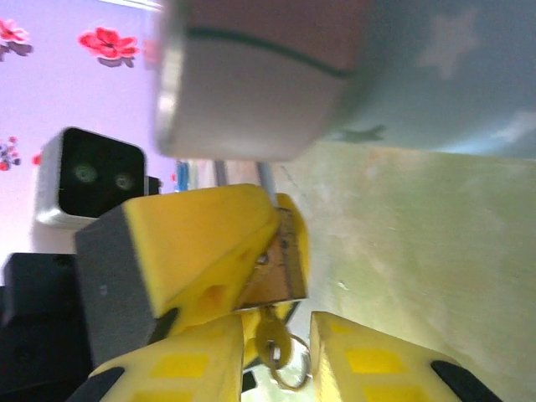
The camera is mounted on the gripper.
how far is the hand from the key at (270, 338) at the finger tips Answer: 0.6 cm.
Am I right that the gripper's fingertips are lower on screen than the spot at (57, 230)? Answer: Yep.
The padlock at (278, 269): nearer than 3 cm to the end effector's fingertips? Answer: Yep.
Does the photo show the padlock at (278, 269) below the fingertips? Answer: Nope.
